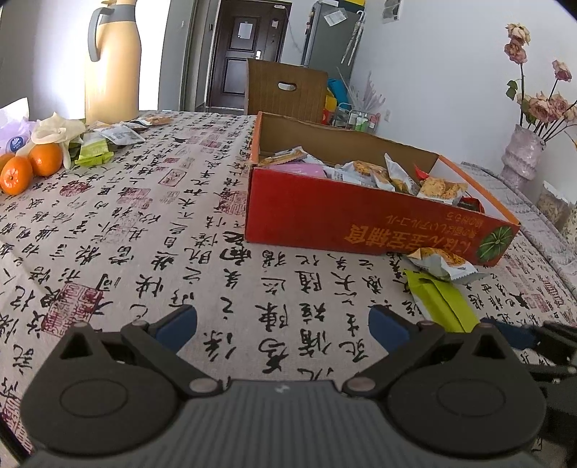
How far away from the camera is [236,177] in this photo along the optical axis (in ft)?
1.07

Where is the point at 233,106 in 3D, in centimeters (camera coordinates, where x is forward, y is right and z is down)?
(410.8, -84.4, -227.2)

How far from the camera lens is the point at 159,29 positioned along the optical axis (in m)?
1.74

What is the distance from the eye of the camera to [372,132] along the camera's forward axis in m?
1.96

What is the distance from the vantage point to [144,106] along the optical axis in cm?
219.4

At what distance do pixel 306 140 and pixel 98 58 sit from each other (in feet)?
1.54

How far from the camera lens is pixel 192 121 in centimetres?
53.6

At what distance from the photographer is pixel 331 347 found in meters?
0.16

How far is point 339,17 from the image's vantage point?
2.11m

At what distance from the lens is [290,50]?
366.7cm

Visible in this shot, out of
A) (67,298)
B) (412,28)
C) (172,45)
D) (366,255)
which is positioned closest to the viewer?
(67,298)

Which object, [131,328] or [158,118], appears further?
[158,118]

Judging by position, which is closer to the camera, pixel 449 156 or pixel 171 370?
pixel 171 370

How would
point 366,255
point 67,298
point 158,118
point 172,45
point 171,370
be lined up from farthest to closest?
point 172,45 → point 158,118 → point 366,255 → point 67,298 → point 171,370

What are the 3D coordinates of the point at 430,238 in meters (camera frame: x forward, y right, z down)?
(0.232, 0.140, -0.002)

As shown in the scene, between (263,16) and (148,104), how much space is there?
9.037ft

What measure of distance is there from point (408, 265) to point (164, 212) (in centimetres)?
24.1

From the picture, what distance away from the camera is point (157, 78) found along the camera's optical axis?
204.6 cm

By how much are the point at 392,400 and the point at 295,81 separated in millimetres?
1256

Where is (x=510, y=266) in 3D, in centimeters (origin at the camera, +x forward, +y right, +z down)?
(28.5, 32.6, 3.6)

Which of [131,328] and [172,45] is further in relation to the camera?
[172,45]

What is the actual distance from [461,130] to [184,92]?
3.27 meters

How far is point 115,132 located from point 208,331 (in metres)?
0.37
